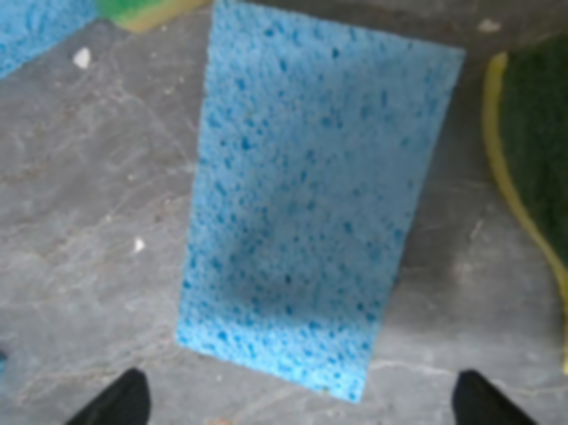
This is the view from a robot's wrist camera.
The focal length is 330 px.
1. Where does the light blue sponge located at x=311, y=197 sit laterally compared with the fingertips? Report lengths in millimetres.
4 right
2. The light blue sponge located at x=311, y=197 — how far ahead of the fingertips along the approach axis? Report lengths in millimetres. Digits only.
38
